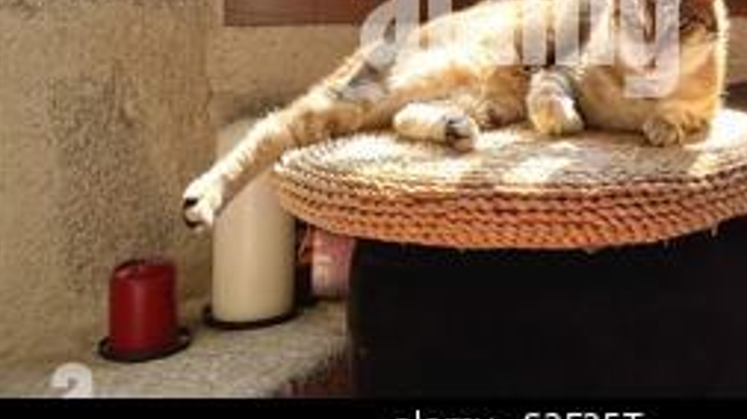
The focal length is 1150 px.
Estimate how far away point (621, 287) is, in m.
0.838
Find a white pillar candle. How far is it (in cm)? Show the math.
Pixel: (252, 252)
Edges: (249, 122), (255, 320)
Span in pixels = sqrt((255 - 249)^2 + (320 - 122)^2) = 198 px
Actual span ≈ 18.6 cm
Distance = focal length * actual span / span in pixels = 1150 * 18.6 / 198 = 108.0 cm
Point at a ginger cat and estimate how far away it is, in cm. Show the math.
Pixel: (509, 87)
Edges: (184, 193), (721, 22)
Span in pixels = sqrt((721 - 184)^2 + (193 - 22)^2) = 564 px
Actual span ≈ 48.3 cm
Distance = focal length * actual span / span in pixels = 1150 * 48.3 / 564 = 98.5 cm
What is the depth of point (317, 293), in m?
1.142
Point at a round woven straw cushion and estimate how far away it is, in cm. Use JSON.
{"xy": [535, 184], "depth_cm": 79.6}
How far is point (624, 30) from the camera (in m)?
0.973
